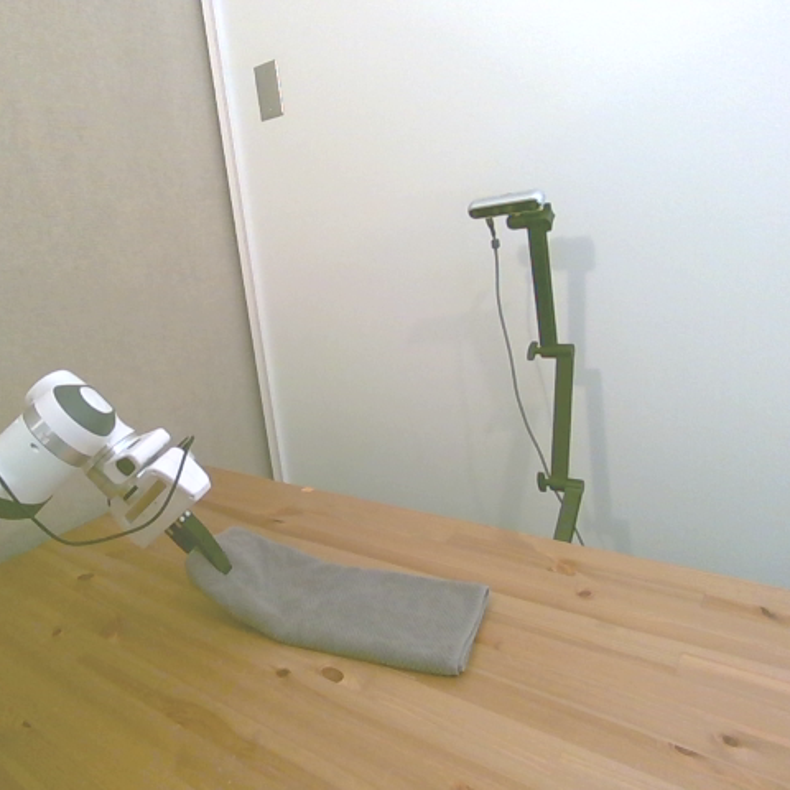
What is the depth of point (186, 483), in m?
0.81
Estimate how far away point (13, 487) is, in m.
0.75
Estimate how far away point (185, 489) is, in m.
0.81
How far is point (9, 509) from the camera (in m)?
0.76
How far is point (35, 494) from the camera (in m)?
0.77
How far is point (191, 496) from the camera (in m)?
0.81
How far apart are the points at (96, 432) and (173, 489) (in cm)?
12.3
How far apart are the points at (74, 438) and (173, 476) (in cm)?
12.6
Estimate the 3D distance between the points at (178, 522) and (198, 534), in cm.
3.1
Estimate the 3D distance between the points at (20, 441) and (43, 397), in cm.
5.8
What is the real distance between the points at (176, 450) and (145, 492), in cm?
8.3
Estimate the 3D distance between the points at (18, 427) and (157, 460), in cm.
16.5
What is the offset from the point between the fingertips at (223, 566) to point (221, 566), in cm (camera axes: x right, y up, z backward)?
-0.1, 0.3, 1.2
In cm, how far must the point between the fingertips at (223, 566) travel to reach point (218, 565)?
1.6
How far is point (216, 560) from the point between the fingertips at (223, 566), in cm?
1.9
